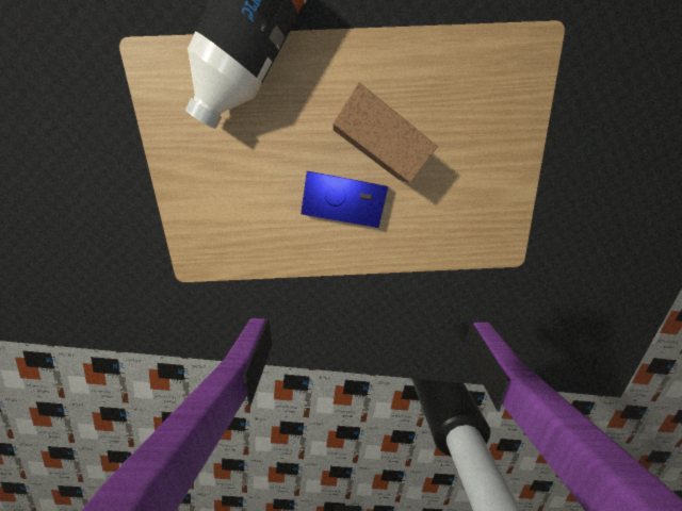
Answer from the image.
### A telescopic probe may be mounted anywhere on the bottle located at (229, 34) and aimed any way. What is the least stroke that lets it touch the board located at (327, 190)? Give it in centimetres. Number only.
8.7

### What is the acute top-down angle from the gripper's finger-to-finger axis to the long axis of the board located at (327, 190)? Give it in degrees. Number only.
10

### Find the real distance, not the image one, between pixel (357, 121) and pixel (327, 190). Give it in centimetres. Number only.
9.0

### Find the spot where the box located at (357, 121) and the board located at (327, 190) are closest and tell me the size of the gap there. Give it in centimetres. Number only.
1.4

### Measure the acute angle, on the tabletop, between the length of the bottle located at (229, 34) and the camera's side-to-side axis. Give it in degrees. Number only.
55

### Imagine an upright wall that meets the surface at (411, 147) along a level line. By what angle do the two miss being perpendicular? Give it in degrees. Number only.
0

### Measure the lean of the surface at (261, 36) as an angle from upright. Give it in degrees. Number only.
44

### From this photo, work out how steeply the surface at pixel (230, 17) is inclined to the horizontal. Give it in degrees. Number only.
0

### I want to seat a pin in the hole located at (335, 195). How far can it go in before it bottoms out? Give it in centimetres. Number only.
1.0

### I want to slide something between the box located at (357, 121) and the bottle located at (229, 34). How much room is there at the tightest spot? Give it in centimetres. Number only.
8.0

